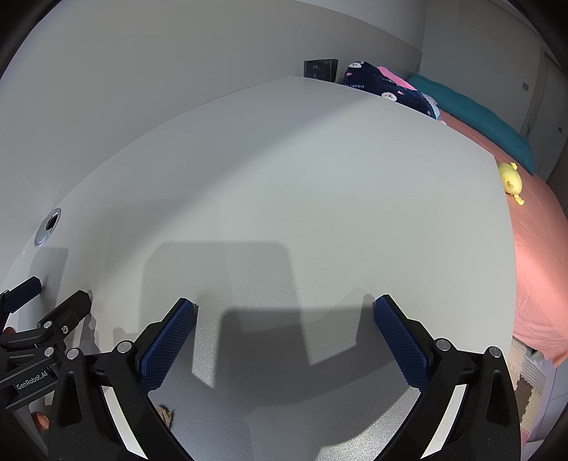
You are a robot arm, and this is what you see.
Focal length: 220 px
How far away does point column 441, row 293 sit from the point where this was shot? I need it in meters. Roughly 0.114 meters from the viewpoint.
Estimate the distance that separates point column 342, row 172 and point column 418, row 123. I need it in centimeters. Close to 23.6 centimeters.
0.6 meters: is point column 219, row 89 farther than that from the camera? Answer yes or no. No.
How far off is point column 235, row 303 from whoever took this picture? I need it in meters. Depth: 0.117 meters.
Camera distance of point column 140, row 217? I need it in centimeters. 15.8 centimeters, roughly.
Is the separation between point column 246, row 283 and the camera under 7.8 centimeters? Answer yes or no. No.
